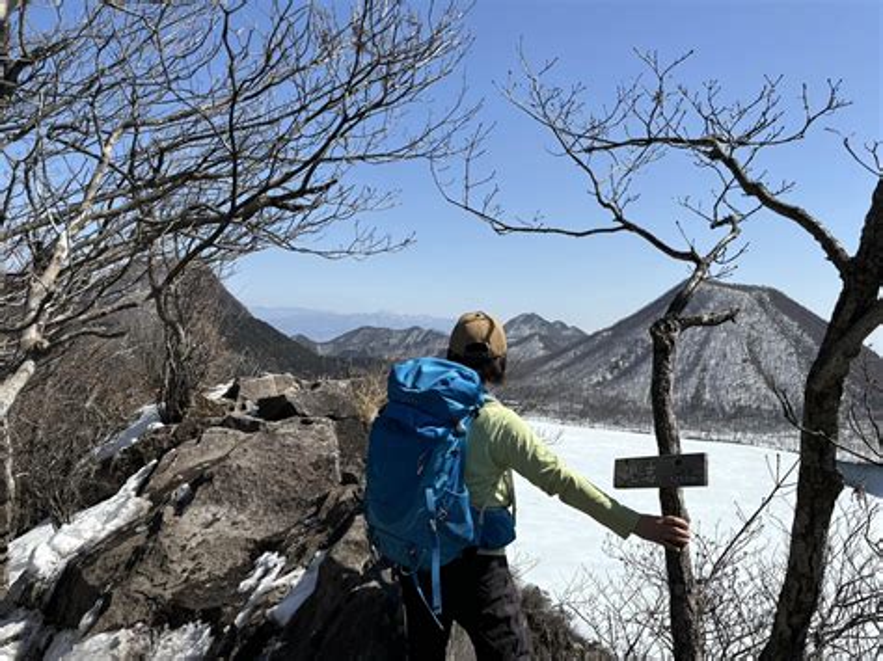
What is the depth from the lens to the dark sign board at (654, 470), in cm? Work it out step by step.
Edge pixels: (613, 472), (708, 469)
True size across the line of sight ≈ 32.2 cm
Size in pixels = √((708 - 613)² + (472 - 469)²) = 95 px
Focal length ≈ 770 px
Depth = focal length · true size / size in pixels = 770 · 32.2 / 95 = 261.0 cm
